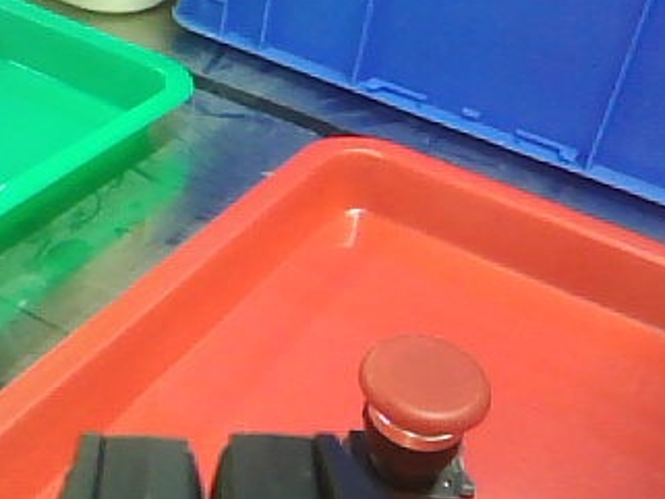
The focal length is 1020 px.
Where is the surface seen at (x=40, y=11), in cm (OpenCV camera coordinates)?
(-16.8, -13.8, 57.5)

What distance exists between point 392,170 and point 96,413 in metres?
0.20

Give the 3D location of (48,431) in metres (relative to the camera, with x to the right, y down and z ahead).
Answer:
(-0.096, 0.062, 0.339)

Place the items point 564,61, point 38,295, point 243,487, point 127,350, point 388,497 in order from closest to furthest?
point 243,487 → point 388,497 → point 127,350 → point 38,295 → point 564,61

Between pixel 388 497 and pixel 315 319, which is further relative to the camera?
pixel 315 319

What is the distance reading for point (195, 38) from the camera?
64.0 cm

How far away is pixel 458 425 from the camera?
29.6 centimetres

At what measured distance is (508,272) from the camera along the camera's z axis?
1.576 feet

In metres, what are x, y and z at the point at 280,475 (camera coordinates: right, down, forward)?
(-0.005, 0.023, 0.106)

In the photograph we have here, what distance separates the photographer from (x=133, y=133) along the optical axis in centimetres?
48.3

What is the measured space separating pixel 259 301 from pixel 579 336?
136 mm

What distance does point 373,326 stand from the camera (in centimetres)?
43.7

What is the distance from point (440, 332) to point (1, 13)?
0.32 m

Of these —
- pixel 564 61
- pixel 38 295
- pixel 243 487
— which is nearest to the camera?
pixel 243 487

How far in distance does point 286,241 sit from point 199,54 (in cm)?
20.9

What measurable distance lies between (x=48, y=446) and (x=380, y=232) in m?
0.21

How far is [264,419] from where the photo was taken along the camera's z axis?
0.38 meters

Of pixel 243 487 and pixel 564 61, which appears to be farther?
pixel 564 61

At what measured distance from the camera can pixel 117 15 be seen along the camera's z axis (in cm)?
65.3

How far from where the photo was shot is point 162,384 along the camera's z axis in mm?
388

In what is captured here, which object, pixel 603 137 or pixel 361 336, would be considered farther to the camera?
pixel 603 137

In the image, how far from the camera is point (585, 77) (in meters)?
0.54
